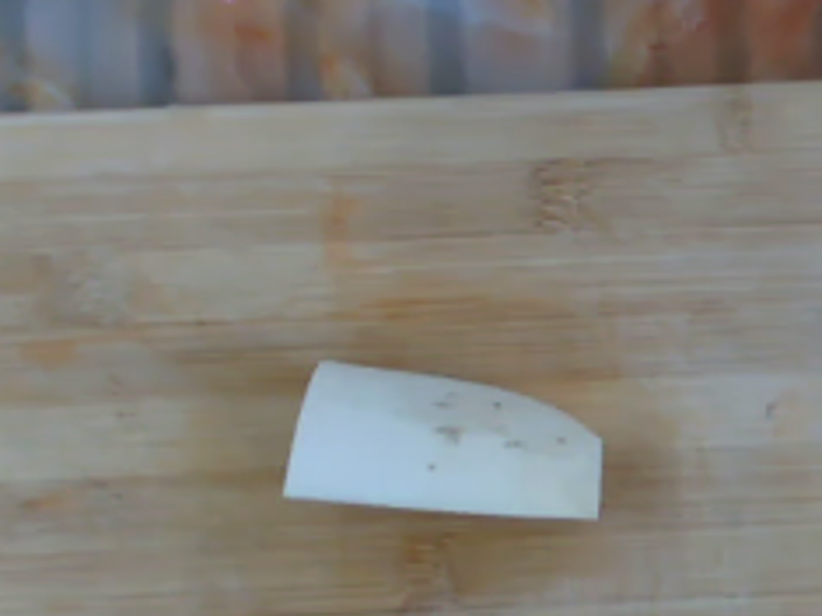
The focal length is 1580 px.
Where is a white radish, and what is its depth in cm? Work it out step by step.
Position in the image: (414, 442)
Endpoints: (297, 429), (600, 456)
Size in the image = sqrt((600 - 297)**2 + (456 - 429)**2) = 304 px
True size ~ 7.8 cm
Distance from the camera = focal length * true size / size in the image = 1580 * 7.8 / 304 = 40.5 cm
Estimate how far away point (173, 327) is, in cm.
42.7
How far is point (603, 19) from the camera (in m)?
0.45
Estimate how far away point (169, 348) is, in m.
0.43
